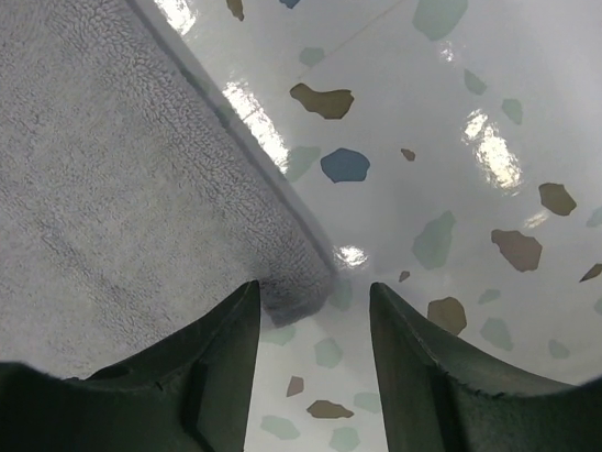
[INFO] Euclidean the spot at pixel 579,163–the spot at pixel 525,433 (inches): 4
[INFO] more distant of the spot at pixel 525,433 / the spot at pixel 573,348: spot at pixel 573,348
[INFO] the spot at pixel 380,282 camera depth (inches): 6
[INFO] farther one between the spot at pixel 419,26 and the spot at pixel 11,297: spot at pixel 11,297
